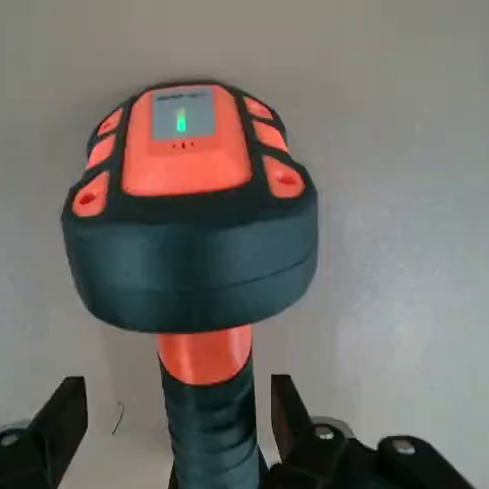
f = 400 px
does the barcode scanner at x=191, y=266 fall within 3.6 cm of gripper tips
no
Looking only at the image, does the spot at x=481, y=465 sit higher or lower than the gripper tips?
lower
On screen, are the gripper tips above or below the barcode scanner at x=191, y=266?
below
